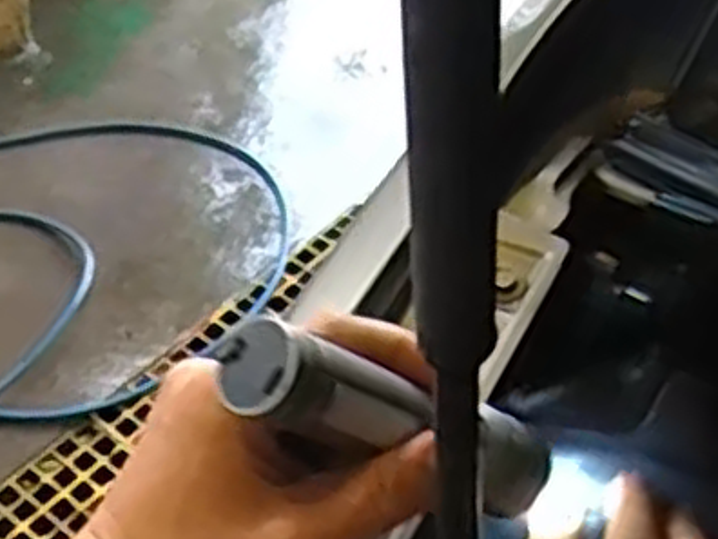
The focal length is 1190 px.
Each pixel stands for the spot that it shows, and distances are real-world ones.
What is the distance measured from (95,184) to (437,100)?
6.690ft

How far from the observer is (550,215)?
507 mm

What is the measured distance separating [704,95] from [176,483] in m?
0.313

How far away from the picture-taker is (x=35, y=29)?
221.5cm

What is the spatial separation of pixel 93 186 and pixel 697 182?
174.9 cm

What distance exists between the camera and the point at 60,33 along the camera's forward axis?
7.376 ft

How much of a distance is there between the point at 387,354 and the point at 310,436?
3.8 centimetres

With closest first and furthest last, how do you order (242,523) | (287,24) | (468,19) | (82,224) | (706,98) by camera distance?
1. (468,19)
2. (242,523)
3. (706,98)
4. (82,224)
5. (287,24)

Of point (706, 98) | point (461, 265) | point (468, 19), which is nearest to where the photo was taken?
point (468, 19)

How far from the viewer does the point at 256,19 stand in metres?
2.407

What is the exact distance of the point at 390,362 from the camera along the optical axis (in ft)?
1.245

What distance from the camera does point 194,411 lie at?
357mm

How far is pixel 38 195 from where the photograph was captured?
2.106 meters

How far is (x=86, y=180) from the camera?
2.128 metres

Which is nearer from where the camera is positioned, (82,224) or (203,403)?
(203,403)

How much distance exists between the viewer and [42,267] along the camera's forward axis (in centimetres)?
198.6

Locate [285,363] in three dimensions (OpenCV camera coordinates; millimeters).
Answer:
(-20, 26, 326)

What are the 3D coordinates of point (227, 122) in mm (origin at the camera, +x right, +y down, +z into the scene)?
(-256, -286, 2310)

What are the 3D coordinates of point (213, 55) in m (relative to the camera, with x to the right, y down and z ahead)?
(-0.289, -0.423, 2.344)

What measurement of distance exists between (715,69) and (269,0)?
6.523 feet

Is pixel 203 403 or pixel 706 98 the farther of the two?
pixel 706 98

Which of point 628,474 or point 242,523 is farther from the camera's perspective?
point 628,474

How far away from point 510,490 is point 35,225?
5.437ft
